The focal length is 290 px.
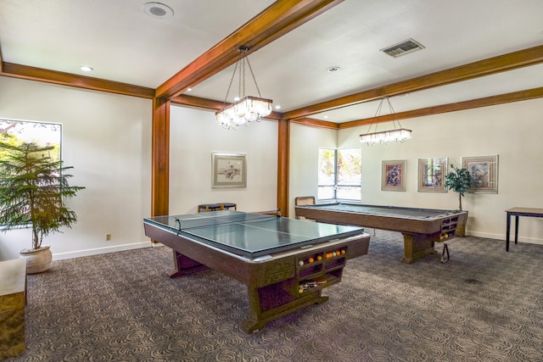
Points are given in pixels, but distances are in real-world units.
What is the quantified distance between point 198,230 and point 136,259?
94.7 inches

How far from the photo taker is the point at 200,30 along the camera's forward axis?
3.32m

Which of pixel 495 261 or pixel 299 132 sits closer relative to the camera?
pixel 495 261

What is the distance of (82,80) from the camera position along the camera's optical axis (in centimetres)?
486

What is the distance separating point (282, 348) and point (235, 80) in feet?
14.0

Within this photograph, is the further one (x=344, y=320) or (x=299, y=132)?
(x=299, y=132)

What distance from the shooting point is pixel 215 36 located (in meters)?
3.47

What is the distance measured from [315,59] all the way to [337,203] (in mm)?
3546

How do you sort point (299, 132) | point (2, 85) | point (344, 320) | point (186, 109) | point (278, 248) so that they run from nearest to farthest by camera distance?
point (278, 248), point (344, 320), point (2, 85), point (186, 109), point (299, 132)

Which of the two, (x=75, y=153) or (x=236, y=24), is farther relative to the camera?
(x=75, y=153)

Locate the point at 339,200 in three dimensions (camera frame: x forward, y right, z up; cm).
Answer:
(936, 222, -63)

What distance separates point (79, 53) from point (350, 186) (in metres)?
7.63

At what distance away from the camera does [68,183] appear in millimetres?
4762

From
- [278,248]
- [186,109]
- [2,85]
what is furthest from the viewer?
[186,109]

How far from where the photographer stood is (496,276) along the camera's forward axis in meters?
3.95

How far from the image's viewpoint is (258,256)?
2148mm

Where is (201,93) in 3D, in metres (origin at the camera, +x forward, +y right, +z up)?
(5.97, -1.45, 1.81)

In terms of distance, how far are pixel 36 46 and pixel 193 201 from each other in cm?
365

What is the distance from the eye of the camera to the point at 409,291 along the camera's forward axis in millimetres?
3477

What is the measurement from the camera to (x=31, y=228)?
4.58m

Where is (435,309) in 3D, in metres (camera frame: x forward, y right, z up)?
(2.99, 1.71, -1.33)

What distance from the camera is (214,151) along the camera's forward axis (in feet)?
21.6

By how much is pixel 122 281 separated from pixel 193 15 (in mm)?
3332
